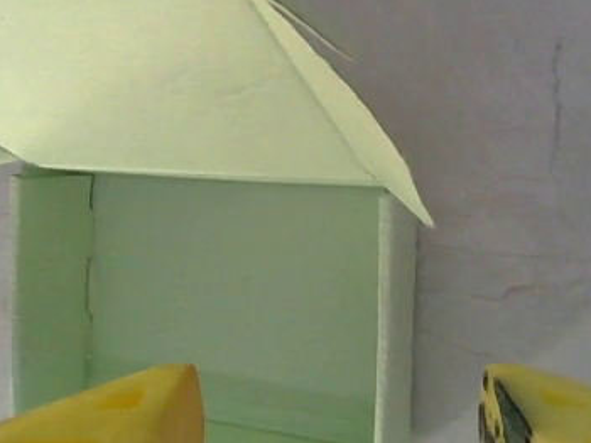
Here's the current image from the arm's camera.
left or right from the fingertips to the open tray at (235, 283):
left
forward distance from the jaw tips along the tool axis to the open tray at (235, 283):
15 cm
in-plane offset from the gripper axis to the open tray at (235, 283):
4 cm to the left, 9 cm down
